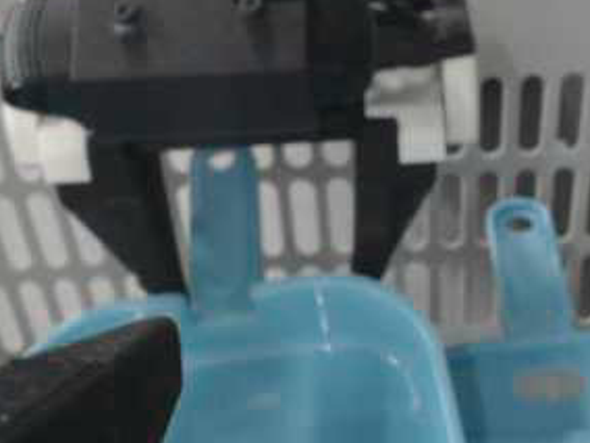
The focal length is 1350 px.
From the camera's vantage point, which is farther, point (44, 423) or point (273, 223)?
point (273, 223)

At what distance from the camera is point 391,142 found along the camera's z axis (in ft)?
1.225

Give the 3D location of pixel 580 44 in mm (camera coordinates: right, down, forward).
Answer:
(95, -59, 447)

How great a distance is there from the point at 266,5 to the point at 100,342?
213mm

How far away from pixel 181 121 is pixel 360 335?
10.1cm

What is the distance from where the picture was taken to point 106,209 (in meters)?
0.381

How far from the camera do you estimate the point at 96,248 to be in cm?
50.0

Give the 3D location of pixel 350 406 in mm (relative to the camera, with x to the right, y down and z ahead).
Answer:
(16, 55, 402)

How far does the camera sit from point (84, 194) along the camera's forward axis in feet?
1.238

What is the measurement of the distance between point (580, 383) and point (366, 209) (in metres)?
0.085

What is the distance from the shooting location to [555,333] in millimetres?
421

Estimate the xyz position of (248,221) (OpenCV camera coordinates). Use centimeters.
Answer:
(-1.5, 0.0, 42.9)

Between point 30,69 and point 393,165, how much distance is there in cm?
10.2

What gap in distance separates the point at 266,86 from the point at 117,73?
0.037m

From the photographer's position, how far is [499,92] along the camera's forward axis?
466 mm

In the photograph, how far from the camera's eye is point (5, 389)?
120 mm

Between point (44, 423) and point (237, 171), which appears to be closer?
point (44, 423)

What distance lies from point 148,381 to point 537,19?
12.79 inches

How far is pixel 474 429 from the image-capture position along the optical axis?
0.397 meters

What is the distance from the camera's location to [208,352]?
415 mm
